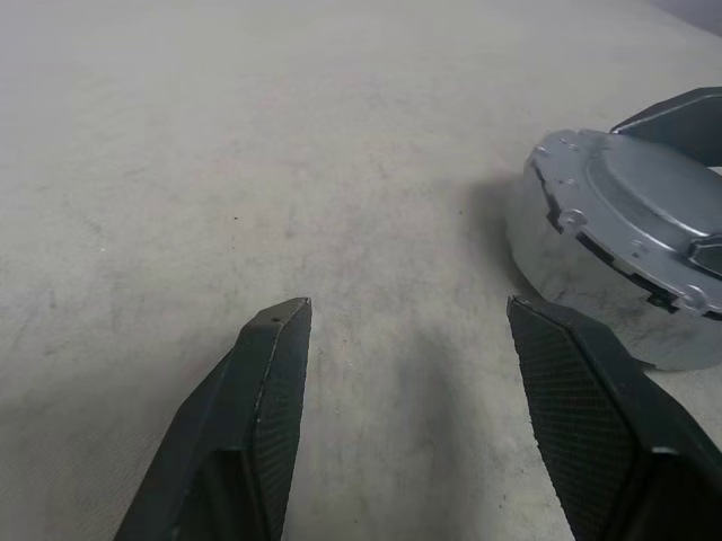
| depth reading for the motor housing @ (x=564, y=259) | 11.8 cm |
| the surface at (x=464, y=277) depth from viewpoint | 14.5 cm |
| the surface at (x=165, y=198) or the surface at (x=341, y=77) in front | the surface at (x=165, y=198) |
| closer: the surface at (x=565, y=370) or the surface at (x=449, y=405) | the surface at (x=565, y=370) |
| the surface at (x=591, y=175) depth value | 12.8 cm |
